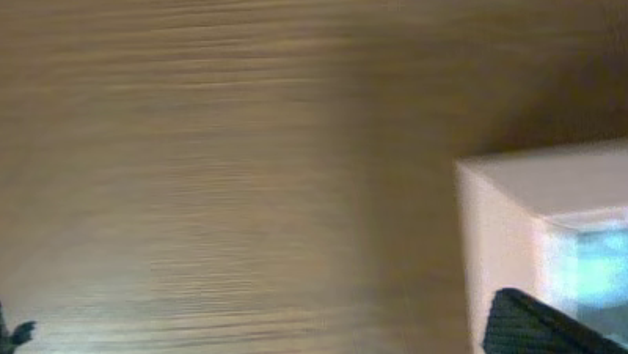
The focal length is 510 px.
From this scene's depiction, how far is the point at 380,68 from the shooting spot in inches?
11.12

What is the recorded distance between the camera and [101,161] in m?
0.297

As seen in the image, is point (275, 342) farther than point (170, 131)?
Yes

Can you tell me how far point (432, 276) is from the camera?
0.308m

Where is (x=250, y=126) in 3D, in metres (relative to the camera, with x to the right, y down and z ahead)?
(-0.037, -0.029, 0.291)

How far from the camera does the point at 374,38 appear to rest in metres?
0.279

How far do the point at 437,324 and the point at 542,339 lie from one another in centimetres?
24.1

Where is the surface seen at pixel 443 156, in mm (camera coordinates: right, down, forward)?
(71, -12, 293)

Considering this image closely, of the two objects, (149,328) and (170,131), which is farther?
(149,328)

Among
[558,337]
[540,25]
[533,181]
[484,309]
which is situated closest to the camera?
[558,337]

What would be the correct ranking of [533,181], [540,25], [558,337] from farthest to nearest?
[540,25] → [533,181] → [558,337]

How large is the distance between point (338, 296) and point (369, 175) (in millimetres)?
76

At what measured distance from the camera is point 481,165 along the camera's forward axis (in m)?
0.285

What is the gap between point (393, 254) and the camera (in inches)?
12.05

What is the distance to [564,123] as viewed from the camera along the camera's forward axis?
0.942 ft

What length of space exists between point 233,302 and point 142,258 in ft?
0.205

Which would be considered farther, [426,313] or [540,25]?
[426,313]

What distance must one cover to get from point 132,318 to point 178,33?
0.180 meters

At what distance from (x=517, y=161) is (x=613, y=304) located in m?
0.081

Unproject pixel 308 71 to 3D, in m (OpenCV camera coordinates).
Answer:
(-0.004, -0.059, 0.283)

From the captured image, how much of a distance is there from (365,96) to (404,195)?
0.061 m

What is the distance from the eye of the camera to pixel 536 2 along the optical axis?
273 mm

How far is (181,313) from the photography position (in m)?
0.317
